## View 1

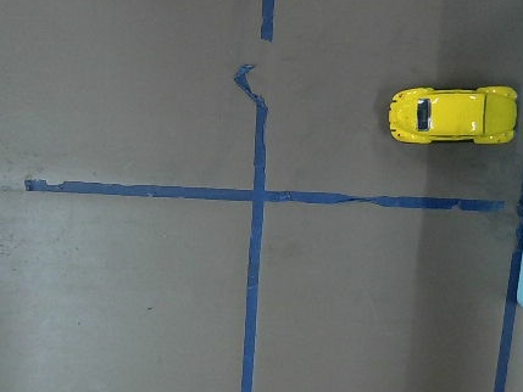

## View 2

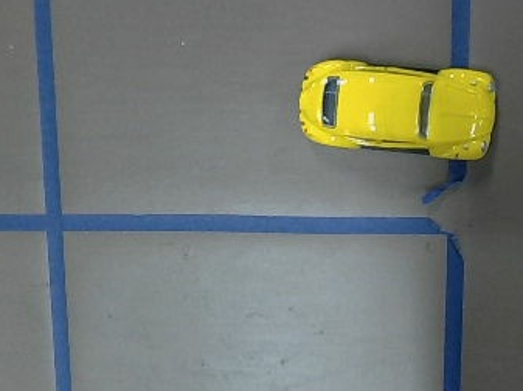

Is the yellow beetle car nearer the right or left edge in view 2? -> right
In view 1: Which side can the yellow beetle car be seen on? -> right
